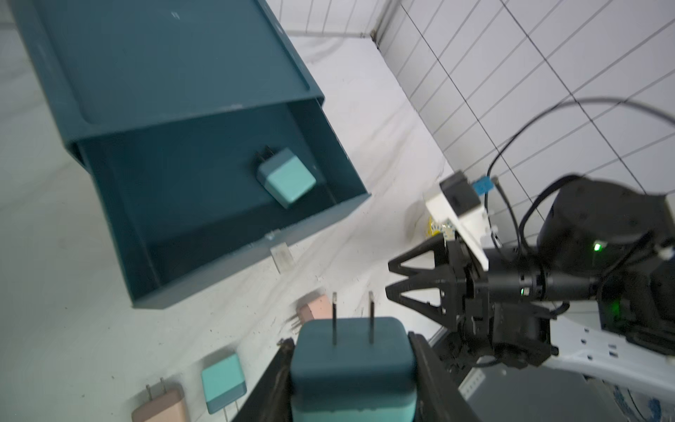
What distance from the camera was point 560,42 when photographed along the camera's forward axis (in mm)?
447

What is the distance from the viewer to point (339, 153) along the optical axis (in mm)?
235

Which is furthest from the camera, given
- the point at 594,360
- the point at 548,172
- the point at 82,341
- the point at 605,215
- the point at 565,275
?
the point at 548,172

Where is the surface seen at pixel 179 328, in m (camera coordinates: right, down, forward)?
(-0.210, 0.138, 0.296)

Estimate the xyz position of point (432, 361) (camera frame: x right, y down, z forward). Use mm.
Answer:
(28, 46, 77)

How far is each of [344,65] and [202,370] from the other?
64.2 cm

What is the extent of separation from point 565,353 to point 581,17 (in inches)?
20.73

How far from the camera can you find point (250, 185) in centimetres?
23.4

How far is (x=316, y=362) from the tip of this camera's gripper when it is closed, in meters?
0.024

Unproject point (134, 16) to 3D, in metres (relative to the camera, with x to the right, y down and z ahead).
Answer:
(-0.162, -0.139, 0.180)

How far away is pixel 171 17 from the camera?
193 mm

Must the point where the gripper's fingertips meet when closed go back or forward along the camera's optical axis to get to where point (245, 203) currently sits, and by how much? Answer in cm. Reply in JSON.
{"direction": "forward", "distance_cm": 13.1}

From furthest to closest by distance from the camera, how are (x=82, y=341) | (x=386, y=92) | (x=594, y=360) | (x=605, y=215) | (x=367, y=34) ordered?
(x=367, y=34) → (x=386, y=92) → (x=594, y=360) → (x=82, y=341) → (x=605, y=215)

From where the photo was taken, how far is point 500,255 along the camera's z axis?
25.0 cm

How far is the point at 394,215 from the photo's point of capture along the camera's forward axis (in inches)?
19.79

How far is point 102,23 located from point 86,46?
0.082 feet

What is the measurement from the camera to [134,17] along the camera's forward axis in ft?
0.589

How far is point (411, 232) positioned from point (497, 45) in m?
0.438

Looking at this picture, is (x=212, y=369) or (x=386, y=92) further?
(x=386, y=92)

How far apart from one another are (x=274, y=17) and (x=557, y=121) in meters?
0.563

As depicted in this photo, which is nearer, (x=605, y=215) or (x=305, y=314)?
(x=605, y=215)

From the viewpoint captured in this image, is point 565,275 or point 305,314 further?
point 305,314

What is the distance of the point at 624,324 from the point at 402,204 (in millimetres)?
353

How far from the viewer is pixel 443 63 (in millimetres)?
630

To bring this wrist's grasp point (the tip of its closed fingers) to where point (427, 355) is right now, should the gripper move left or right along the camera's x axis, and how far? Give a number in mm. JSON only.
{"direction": "right", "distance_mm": 27}

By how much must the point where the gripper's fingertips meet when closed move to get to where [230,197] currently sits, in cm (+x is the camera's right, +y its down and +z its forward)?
(-11.0, -6.2, 12.7)

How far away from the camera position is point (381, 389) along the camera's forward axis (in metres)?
0.073
